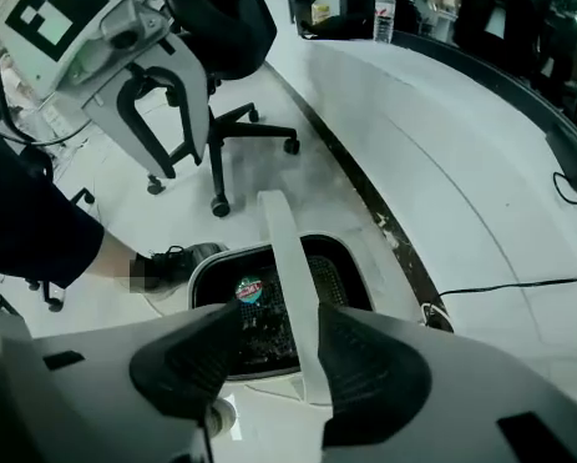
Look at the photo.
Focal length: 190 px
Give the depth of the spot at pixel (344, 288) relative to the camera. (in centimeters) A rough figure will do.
About 33 centimeters
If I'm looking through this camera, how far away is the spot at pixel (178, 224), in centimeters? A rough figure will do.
About 62 centimeters
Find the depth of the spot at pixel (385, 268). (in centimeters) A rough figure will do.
About 49 centimeters
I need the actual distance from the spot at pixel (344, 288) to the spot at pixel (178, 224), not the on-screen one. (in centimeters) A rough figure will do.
About 59 centimeters
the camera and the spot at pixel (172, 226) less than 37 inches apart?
Yes
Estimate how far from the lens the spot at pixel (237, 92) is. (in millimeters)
About 1127 millimeters
